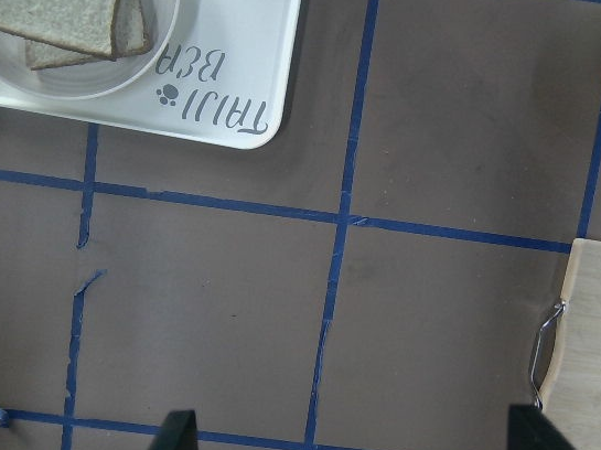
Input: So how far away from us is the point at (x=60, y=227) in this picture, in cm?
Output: 49.3
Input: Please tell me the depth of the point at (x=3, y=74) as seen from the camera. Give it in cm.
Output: 47.6
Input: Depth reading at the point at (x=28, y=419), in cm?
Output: 51.8
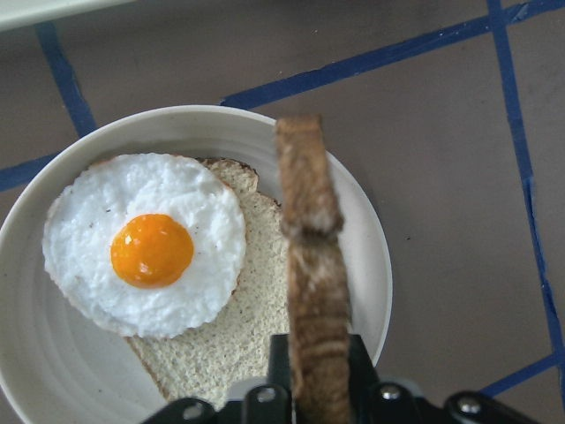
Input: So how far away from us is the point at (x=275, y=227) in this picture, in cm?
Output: 21.7
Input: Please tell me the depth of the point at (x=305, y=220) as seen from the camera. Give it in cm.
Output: 12.1
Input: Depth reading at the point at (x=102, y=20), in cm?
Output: 19.8
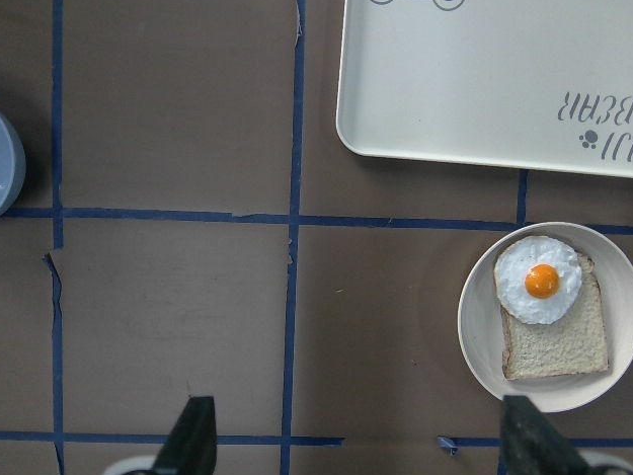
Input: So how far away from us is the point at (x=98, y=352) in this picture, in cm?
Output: 49.5
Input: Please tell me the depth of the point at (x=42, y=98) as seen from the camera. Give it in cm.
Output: 47.2
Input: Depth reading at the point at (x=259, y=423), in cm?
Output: 50.7
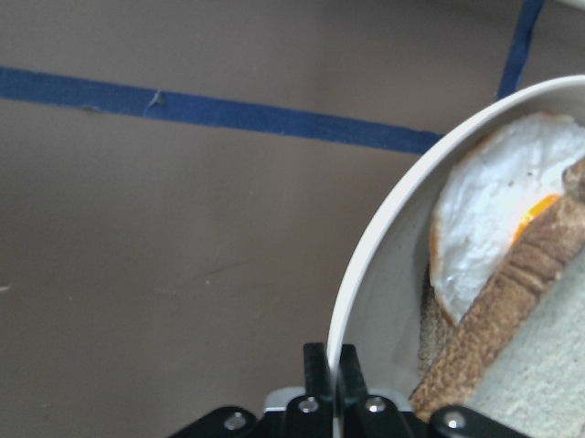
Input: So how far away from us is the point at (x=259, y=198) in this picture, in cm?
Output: 18.6
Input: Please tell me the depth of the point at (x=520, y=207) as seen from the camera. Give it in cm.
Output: 16.3
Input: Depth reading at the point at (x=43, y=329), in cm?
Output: 17.8
